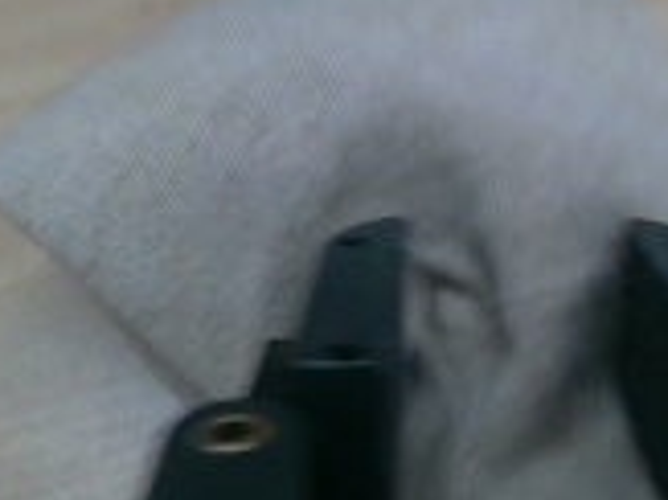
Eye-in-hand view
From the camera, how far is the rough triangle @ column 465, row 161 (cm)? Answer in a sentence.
It's 8.5 centimeters away.
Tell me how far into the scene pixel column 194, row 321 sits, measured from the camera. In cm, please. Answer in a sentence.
It's about 9.9 centimeters away.
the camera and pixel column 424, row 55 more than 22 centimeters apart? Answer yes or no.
No.
